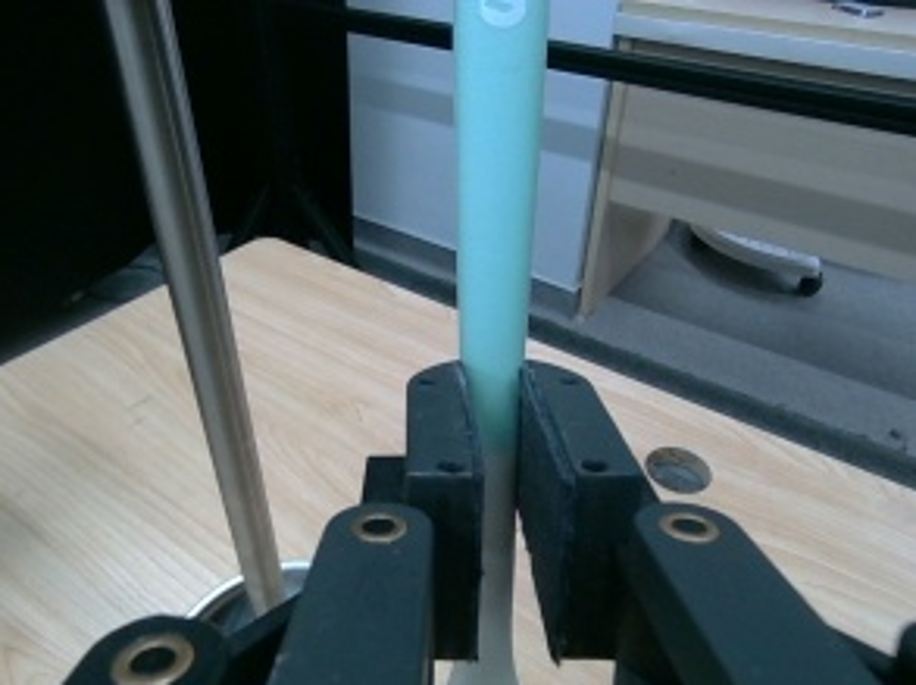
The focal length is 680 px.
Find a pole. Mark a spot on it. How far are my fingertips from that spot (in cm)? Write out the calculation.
Where the fingertips would meet: at (487, 414), depth ≈ 11.2 cm
Pole: at (195, 295), depth ≈ 23.3 cm
Forward = object depth - fingertip depth = 23.3 - 11.2 = 12.1 cm
Right of the fingertips ≈ -9.0 cm
Down from the fingertips ≈ -3.4 cm
Straight-line distance = sqrt(forward^2 + right^2 + down^2) = sqrt(12.1^2 + (-9.0)^2 + (-3.4)^2) = 15.5 cm
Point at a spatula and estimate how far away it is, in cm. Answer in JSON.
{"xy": [498, 236], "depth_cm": 8.9}
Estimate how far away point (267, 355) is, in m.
0.64
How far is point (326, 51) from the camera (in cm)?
153.5
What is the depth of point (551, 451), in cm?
8.2
